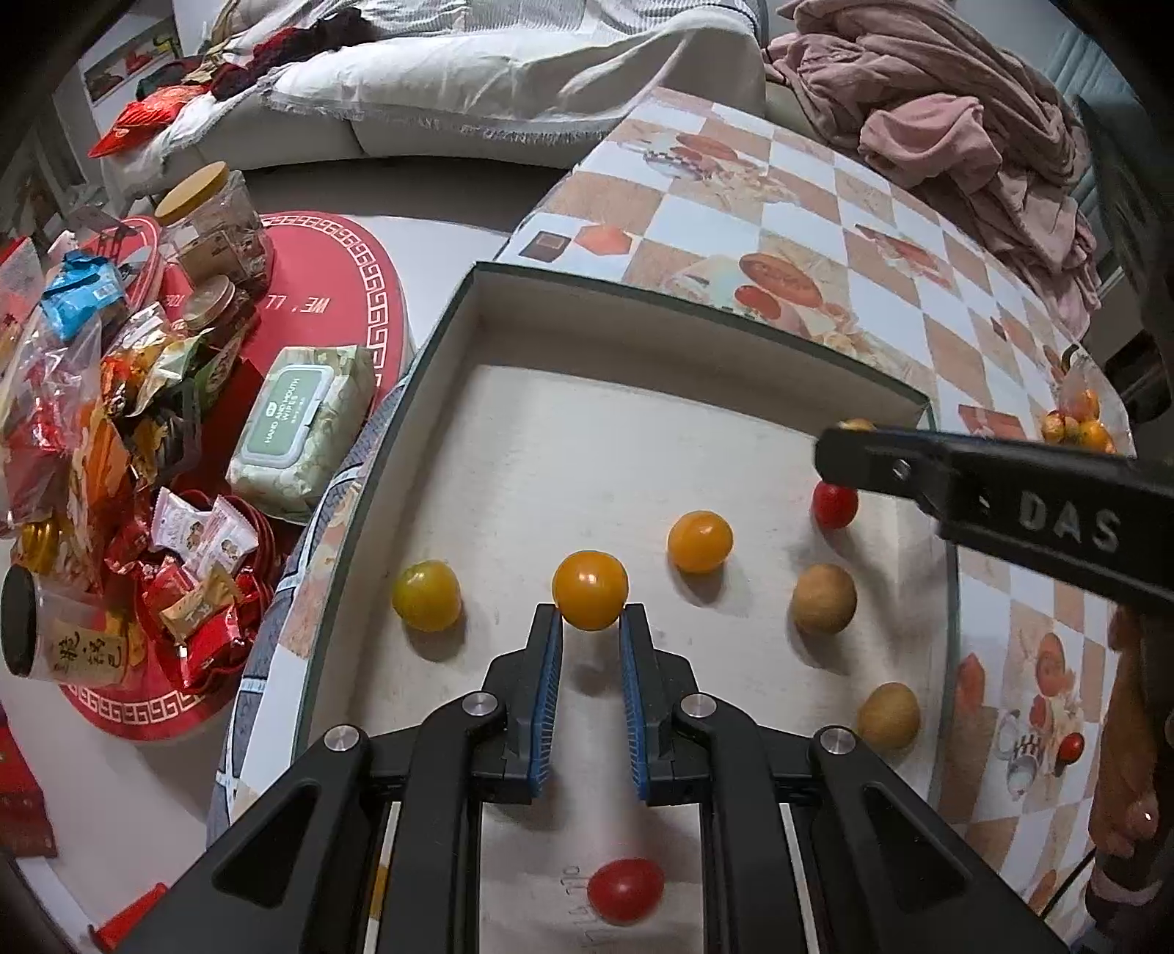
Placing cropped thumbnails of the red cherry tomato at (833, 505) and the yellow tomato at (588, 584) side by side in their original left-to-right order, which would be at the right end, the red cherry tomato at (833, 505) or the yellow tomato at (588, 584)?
the red cherry tomato

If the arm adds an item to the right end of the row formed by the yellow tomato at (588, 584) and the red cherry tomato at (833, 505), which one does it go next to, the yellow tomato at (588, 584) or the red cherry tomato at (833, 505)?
the red cherry tomato

